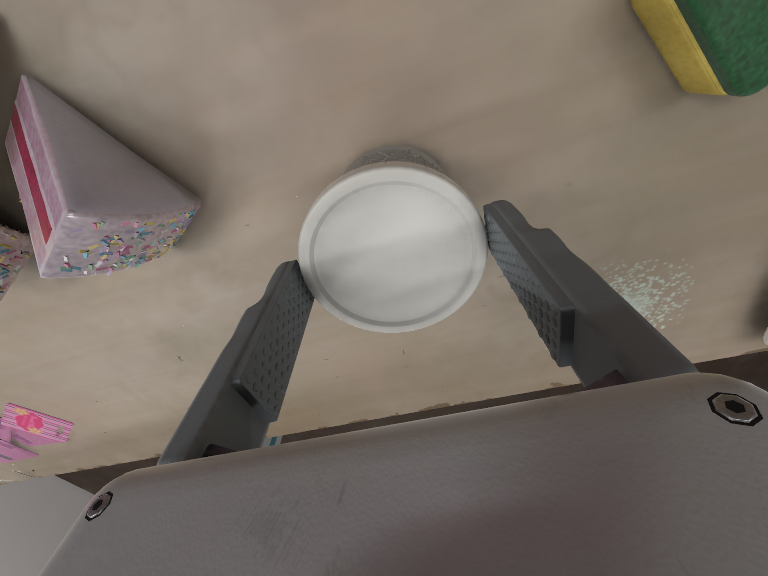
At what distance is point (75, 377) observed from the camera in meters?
0.288

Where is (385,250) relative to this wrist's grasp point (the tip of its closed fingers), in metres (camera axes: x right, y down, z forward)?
(-0.003, 0.001, -0.011)

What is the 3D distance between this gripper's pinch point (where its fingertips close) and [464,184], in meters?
0.073

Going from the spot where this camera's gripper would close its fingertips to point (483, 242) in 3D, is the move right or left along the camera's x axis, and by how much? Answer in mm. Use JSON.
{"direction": "right", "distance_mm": 39}

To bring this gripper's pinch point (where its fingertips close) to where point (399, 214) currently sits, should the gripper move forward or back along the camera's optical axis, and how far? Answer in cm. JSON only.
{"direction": "back", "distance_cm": 2.0}

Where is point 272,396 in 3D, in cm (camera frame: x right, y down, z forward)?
(-3.6, 3.5, 10.0)

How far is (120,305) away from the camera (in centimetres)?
23.8

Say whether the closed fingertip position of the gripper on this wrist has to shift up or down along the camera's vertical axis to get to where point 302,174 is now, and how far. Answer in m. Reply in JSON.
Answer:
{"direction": "up", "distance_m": 0.049}

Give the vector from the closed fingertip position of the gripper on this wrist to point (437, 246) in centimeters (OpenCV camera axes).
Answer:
(2.0, 0.0, -1.2)

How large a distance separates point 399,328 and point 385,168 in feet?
0.263

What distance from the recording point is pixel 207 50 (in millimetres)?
147

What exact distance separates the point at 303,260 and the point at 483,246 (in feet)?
0.258

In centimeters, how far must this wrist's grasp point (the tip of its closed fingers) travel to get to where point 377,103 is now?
8.0

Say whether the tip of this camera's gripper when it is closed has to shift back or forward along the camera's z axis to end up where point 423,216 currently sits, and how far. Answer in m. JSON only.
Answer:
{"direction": "back", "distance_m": 0.020}

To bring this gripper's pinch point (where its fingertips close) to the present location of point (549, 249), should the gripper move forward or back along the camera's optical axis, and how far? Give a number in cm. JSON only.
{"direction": "back", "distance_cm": 5.5}

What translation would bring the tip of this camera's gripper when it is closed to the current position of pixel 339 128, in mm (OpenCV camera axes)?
(-28, -69, 21)

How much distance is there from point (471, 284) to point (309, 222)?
0.078 metres

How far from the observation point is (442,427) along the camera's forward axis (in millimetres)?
45

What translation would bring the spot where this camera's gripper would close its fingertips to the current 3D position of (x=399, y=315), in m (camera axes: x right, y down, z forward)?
(0.004, 0.032, 0.011)

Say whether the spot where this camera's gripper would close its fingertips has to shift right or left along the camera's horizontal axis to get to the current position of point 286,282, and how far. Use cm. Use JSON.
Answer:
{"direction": "left", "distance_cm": 4.5}
